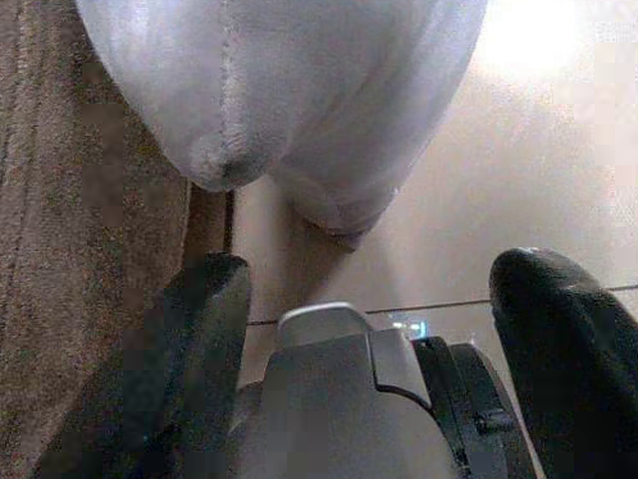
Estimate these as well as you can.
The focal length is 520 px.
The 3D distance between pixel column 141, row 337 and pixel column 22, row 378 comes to 8.7 centimeters.
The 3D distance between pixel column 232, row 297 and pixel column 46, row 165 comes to 8.0 centimeters.
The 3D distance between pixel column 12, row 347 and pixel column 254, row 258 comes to 32.4 centimeters.
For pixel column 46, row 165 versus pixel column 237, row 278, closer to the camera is pixel column 237, row 278.
